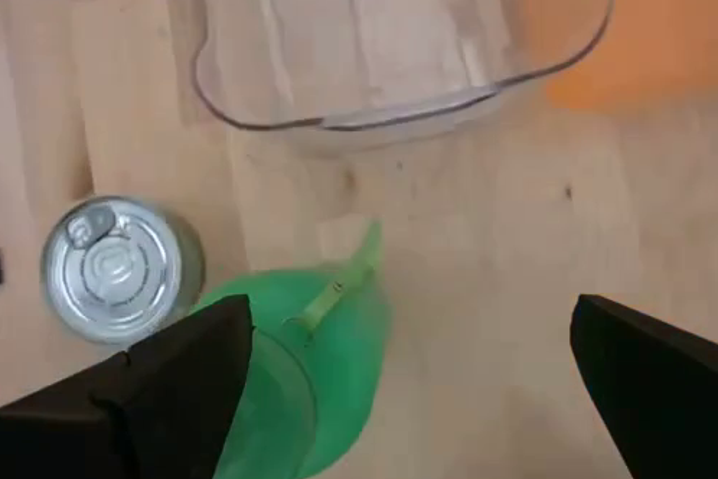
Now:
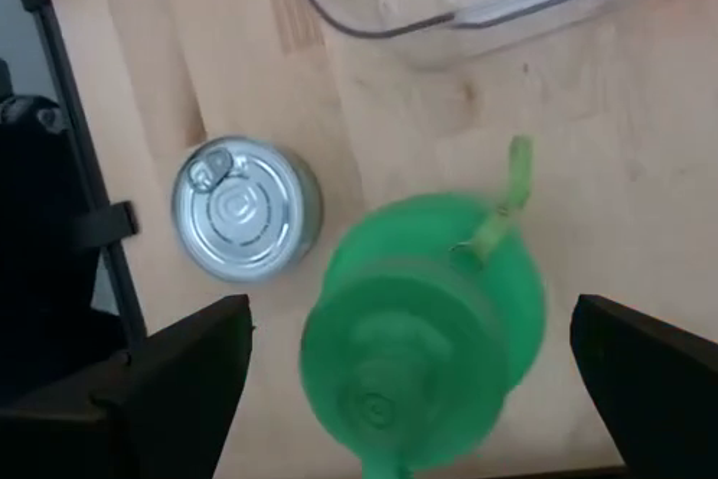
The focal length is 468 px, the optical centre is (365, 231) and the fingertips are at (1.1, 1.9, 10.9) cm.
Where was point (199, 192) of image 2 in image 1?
[75, 247]
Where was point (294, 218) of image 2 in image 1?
[171, 282]
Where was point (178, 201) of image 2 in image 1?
[50, 254]
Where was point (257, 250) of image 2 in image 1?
[128, 311]
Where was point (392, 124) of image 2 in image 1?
[278, 201]
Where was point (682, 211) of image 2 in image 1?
[522, 298]
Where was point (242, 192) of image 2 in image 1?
[121, 252]
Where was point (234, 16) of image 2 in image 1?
[138, 85]
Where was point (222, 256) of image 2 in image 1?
[90, 315]
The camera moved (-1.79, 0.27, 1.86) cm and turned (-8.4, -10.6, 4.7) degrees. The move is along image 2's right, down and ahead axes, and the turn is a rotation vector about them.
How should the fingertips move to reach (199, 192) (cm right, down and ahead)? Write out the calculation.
Same point in image 1: (75, 247)
Lens distortion: small, but the point shifts too little to triangulate reliably
Depth by eye ≈ 26.4 cm
Right of the camera = (x - centre x) × depth / focal length = (199 - 365) × 26.4 / 468 = -9.4 cm
Down from the camera = (y - centre y) × depth / focal length = (192 - 231) × 26.4 / 468 = -2.2 cm
Offset = (right, down, depth) - fingertips = (-9.4, -2.2, 26.4) - (1.1, 1.9, 10.9) = (-10.5, -4.1, 15.5) cm
Would the fingertips close on that exact spot? no
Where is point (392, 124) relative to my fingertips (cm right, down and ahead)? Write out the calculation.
Same point in image 1: (278, 201)
Lens distortion: small
Corrected for the turn = (278, 201) rotated by (8.4, 10.6, -4.7) degrees = (360, 136)
Shift in x = 360 - 392 = -32 px
Pixels from centre = 360 - 365 = -5 px
Depth = (focal length × move right - pixels from centre × move ahead) / shift = (468 × (-1.79) - (-5) × 1.86) / (-32) = (-837.72 - (-9.3)) / (-32) = -828.42 / (-32) = 25.9 cm
Right of the camera = (x - centre x) × depth / focal length = (392 - 365) × 25.9 / 468 = 1.5 cm
Down from the camera = (y - centre y) × depth / focal length = (124 - 231) × 25.9 / 468 = -5.9 cm
Offset = (right, down, depth) - fingertips = (1.5, -5.9, 25.9) - (1.1, 1.9, 10.9) = (0.4, -7.8, 15.0) cm
Would the fingertips close on that exact spot? no
